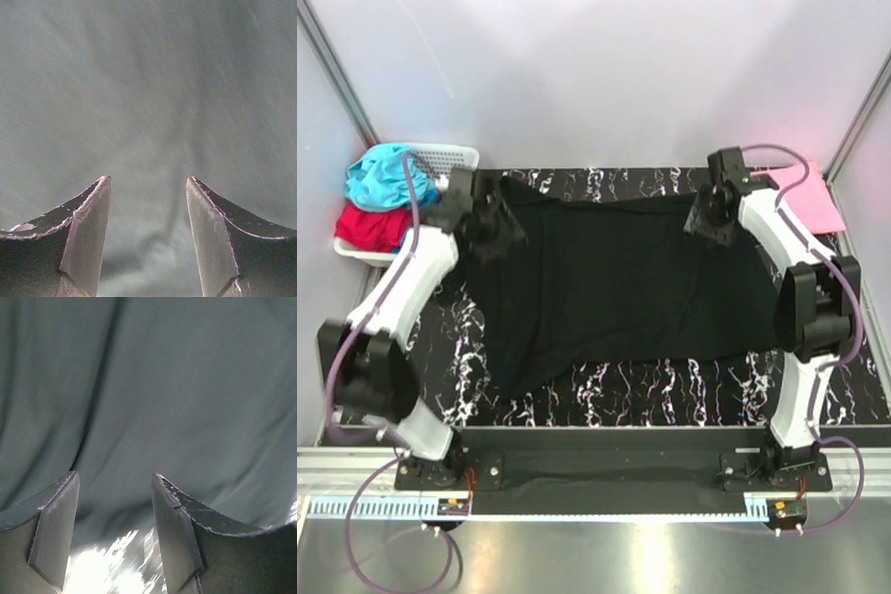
**side-to-side offset of the cloth at (166, 390) from fingertips
(Unit: millimeters) Answer in JSON. Positive means right.**
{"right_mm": 69}

**Measured only along the gripper's pointing direction, how far away from the fingertips is the cloth at (166, 390) (millimeters)? Answer in JSON.**
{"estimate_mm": 197}

